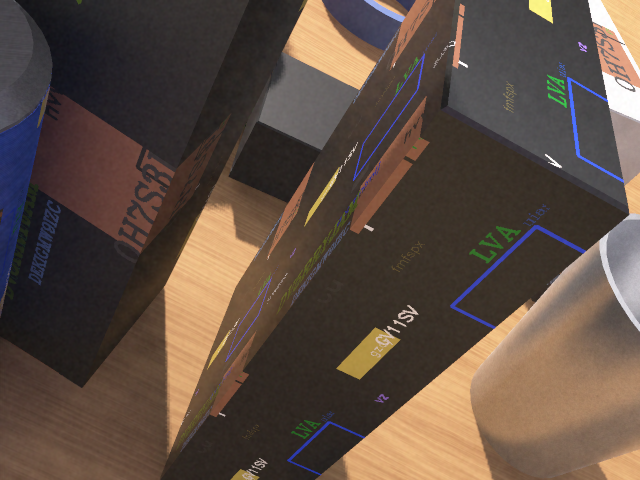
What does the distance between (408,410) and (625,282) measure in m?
0.109

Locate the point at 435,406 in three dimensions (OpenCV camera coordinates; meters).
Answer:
(0.050, 0.072, 0.297)

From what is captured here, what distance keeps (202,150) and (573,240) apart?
9.2 centimetres

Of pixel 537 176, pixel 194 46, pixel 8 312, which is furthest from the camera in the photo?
pixel 8 312

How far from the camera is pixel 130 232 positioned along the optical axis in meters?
0.175

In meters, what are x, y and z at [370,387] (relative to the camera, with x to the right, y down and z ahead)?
(0.012, 0.036, 0.165)

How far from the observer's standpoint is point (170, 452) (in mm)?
231

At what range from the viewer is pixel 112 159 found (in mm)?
162

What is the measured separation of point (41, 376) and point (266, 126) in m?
0.139

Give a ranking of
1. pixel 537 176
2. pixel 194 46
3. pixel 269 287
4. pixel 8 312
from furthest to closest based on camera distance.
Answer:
pixel 8 312 → pixel 269 287 → pixel 194 46 → pixel 537 176

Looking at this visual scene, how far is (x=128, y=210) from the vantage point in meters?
0.170

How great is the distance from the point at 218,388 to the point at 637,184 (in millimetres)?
427

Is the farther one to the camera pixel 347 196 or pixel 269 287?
pixel 269 287

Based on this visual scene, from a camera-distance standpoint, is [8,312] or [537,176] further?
[8,312]

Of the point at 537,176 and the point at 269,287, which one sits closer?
the point at 537,176

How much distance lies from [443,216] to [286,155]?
0.638ft

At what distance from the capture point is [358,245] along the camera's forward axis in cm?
13.4

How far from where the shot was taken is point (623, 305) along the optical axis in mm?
229

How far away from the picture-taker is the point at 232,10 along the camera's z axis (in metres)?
0.127

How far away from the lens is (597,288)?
23.9 centimetres

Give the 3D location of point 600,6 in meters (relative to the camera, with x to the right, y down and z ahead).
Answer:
(0.179, -0.149, 0.436)

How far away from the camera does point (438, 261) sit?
132 millimetres
